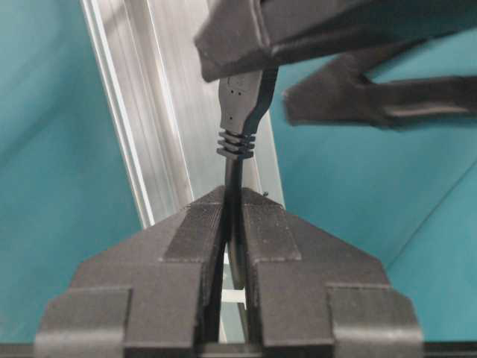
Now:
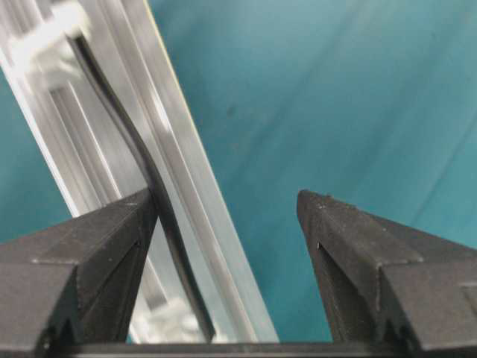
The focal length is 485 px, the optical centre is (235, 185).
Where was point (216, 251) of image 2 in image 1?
hidden
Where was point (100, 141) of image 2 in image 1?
[166, 61]
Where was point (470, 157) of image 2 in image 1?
out of view
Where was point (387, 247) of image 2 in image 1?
on the gripper
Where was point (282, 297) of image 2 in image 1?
hidden
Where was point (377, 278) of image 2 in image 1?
on the gripper
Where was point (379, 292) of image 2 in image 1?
on the gripper
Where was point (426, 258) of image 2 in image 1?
on the gripper
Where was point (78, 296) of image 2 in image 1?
on the gripper
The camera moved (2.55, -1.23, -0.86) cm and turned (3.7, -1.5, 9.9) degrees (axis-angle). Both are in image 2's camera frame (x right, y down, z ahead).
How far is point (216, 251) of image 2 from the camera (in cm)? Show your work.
Match in image 1: hidden, so can't triangulate
Depth ≈ 21.9 cm
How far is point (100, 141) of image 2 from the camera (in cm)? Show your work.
Match in image 1: (166, 61)
Lens distortion: small
Without the rotation = (166, 61) rotated by (-3.7, 1.5, -9.9) degrees = (162, 106)
Disparity in x = 162 − 100 = 62 px
Pixels from centre = 162 − 235 = -73 px
Depth = (focal length × move right − pixels from centre × move ahead) / disparity = (485 × 2.55 − (-73) × (-0.86)) / 62 = (1236.75 − 62.78) / 62 = 1173.97 / 62 = 18.9 cm
